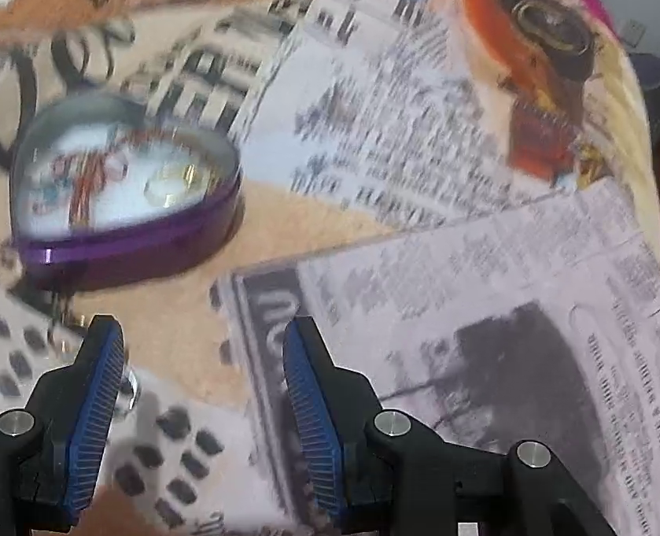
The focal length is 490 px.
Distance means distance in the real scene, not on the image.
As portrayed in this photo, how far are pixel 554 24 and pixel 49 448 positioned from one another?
646 millimetres

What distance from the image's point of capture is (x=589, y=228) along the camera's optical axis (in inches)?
10.15

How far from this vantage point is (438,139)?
26.4 centimetres

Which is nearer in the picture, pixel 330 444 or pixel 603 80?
pixel 330 444

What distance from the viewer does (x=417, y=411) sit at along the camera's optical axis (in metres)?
0.18

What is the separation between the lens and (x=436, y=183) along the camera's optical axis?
0.25 m

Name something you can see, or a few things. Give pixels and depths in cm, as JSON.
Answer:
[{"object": "heart-shaped tin", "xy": [127, 204], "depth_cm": 18.2}]

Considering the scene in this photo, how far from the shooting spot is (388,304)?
20.4 cm

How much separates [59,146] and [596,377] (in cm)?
27.2

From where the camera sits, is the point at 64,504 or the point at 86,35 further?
the point at 86,35

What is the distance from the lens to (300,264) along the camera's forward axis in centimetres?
20.7

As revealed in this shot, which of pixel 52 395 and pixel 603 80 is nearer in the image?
pixel 52 395

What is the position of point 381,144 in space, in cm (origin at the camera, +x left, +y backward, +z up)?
(-2.9, -25.5, 6.5)

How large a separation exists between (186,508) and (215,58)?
234 mm

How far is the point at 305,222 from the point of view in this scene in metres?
0.22

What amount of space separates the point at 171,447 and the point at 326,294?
0.09 m

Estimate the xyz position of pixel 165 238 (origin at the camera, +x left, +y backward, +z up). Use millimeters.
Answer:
(61, -173, 11)

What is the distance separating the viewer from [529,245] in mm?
240
